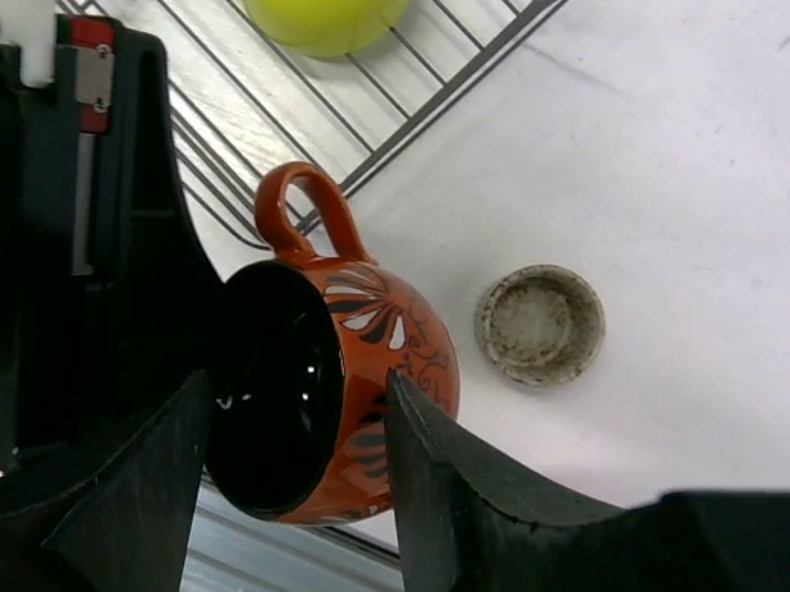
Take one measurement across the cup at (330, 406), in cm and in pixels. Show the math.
True span ≈ 9.8 cm
Edge pixels: (320, 524), (349, 212)
Span in pixels = √((349 - 320)² + (524 - 212)²) = 313 px
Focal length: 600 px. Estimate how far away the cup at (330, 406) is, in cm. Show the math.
Distance from the camera = focal length · true span / span in pixels = 600 · 9.8 / 313 = 18.8 cm
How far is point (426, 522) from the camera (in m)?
0.091
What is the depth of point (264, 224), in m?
0.182
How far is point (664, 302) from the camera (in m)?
0.385
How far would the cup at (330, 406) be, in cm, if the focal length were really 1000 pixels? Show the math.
Distance from the camera = focal length · true span / span in pixels = 1000 · 9.8 / 313 = 31.3 cm
